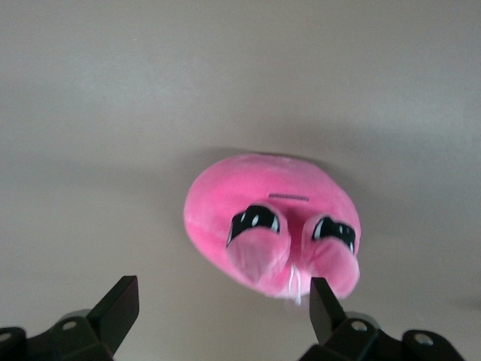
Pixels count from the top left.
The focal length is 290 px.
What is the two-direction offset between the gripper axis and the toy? 1.3 inches right and 0.9 inches up, then it's aligned.
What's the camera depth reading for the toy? Depth: 10.4 inches.
